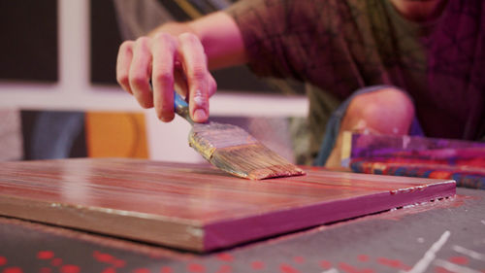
Which one is closer to the lens, the spot at pixel (292, 208) or the paintbrush near (234, 149), in this image?
the spot at pixel (292, 208)
depth of the spot at pixel (99, 214)
(in cm)
around 47.7 cm
Range to the spot at pixel (397, 203) in cm?
around 56.3 cm
please estimate depth for the spot at pixel (367, 113)
(in cm)
around 94.0 cm
What is the Euclidean distance between the spot at pixel (292, 208) and the paintbrush near (234, 149) in cm?
around 18.9 cm
